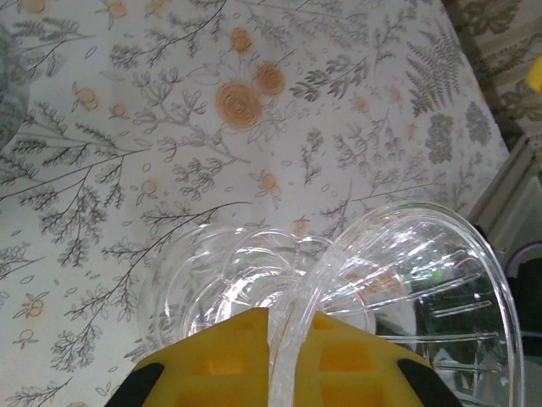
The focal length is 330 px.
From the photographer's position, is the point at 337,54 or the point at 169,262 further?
the point at 337,54

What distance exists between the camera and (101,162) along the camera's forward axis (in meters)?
0.212

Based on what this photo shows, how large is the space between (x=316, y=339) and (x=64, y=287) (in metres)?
0.184

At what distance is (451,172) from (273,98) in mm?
254

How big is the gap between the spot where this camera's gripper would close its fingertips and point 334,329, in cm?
2.2

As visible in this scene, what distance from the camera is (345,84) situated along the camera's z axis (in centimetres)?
32.6

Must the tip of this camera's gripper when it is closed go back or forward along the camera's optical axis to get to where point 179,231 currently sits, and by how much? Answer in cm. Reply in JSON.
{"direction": "forward", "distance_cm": 13.9}

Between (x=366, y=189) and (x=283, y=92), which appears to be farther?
(x=366, y=189)

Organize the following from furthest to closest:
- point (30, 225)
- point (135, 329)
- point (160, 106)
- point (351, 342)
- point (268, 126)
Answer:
point (268, 126) > point (160, 106) > point (135, 329) > point (30, 225) > point (351, 342)

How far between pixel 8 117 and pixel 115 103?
0.059m

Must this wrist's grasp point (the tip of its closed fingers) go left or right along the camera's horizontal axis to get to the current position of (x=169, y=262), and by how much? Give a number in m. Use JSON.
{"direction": "left", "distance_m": 0.074}

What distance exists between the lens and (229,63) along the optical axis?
0.868ft

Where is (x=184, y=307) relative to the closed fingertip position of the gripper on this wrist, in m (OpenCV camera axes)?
(-0.064, 0.038, 0.136)

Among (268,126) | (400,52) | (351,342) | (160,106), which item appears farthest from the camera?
(400,52)

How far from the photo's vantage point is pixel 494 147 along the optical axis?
45.9 cm

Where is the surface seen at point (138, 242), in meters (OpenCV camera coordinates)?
(-0.090, 0.025, 0.219)

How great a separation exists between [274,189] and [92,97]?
145 mm

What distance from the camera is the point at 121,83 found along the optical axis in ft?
0.728

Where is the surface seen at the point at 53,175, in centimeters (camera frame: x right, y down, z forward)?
(-13.3, -1.8, 19.8)

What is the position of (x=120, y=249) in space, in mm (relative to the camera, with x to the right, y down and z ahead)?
(-99, 30, 213)

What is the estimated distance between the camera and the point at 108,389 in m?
0.202

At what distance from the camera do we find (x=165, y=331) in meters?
0.222

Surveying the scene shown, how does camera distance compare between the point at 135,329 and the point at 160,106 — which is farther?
the point at 160,106

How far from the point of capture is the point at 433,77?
1.314 ft

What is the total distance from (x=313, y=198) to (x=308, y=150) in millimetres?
44

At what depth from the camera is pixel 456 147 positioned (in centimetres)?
41.1

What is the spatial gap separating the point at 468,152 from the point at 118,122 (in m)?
0.411
